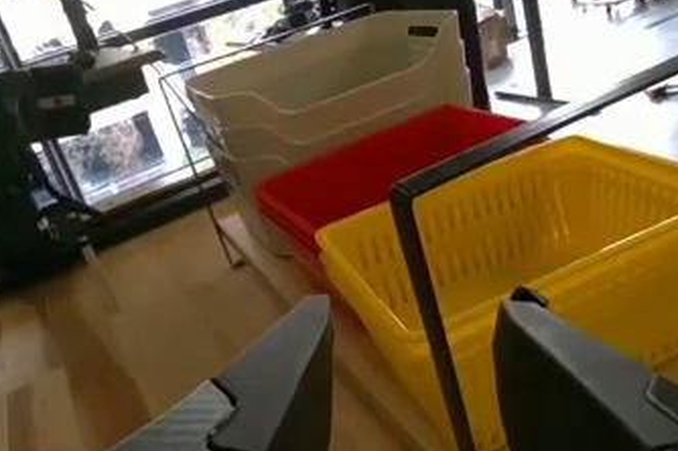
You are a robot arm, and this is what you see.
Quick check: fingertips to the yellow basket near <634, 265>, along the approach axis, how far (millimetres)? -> approximately 140mm
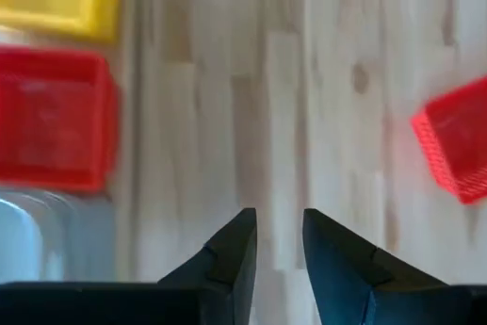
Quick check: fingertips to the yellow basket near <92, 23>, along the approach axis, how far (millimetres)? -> approximately 249mm
